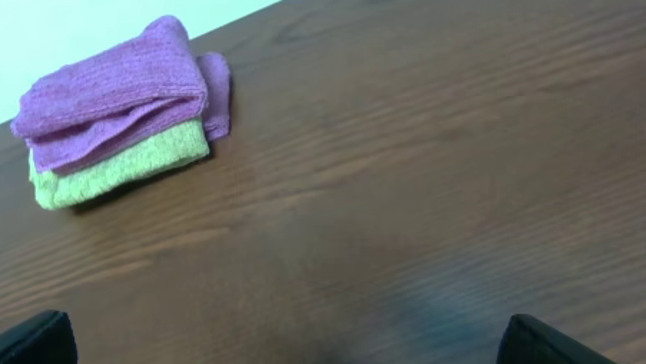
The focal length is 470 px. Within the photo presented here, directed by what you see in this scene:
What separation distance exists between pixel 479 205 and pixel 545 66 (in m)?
0.14

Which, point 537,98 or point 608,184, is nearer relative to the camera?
point 608,184

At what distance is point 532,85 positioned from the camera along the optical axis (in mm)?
345

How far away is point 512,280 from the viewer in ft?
0.81

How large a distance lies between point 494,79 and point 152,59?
0.27 m

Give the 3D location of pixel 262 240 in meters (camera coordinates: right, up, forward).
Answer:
(-0.041, -0.039, 0.312)

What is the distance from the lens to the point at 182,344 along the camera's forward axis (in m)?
0.27

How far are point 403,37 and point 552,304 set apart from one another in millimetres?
284

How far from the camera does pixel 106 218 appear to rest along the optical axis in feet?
1.23

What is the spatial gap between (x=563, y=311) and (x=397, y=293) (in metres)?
0.08

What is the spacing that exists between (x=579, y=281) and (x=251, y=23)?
458mm

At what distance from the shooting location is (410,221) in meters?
0.29

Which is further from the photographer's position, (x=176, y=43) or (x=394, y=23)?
(x=394, y=23)

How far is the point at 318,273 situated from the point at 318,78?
0.702 feet

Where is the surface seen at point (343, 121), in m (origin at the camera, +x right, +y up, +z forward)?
(0.015, 0.049, 0.378)

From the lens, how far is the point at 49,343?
0.08 meters

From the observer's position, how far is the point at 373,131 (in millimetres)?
359

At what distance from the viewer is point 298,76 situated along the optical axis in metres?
0.44

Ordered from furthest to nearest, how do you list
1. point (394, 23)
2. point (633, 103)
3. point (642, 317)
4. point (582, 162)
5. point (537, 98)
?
point (394, 23)
point (537, 98)
point (633, 103)
point (582, 162)
point (642, 317)

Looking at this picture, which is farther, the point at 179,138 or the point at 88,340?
the point at 179,138

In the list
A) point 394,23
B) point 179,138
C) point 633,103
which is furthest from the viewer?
point 394,23

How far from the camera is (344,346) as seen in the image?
0.25 m

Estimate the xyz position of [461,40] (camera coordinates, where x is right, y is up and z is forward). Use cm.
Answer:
(11.8, 12.2, 40.8)
